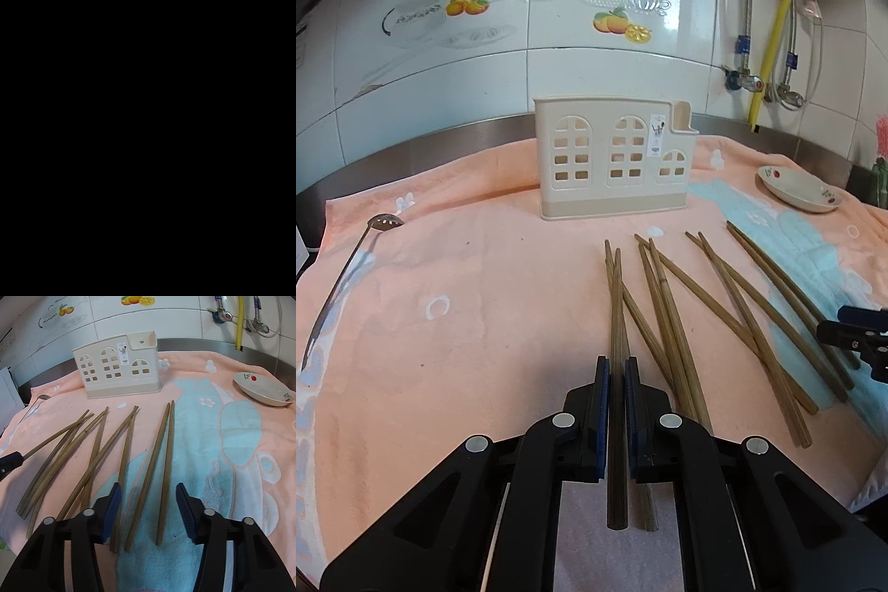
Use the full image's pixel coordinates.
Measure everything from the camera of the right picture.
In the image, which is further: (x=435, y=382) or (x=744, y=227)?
(x=744, y=227)

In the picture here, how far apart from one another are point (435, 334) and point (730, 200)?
1.389 feet

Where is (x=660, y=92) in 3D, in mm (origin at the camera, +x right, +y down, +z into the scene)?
(110, -353, 381)

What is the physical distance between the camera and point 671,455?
63mm

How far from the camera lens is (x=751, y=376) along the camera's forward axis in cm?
16.3

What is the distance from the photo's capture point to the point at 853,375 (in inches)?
5.85

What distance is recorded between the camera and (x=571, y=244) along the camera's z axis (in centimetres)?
27.9

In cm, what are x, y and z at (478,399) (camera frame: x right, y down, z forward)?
(-7.1, 6.4, 15.6)

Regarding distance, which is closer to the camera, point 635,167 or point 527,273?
point 527,273

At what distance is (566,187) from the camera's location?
29.7cm

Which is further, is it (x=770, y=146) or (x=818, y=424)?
(x=770, y=146)

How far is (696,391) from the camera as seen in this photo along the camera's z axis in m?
0.154

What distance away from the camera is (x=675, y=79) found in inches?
14.48

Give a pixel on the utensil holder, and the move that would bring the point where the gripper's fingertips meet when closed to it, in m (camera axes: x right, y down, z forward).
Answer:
(616, 160), offset (0.012, -0.182, 0.150)

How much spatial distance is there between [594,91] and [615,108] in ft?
0.596

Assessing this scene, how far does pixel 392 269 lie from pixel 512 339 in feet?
0.583

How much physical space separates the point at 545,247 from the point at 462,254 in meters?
0.089

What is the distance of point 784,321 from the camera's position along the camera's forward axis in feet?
0.632
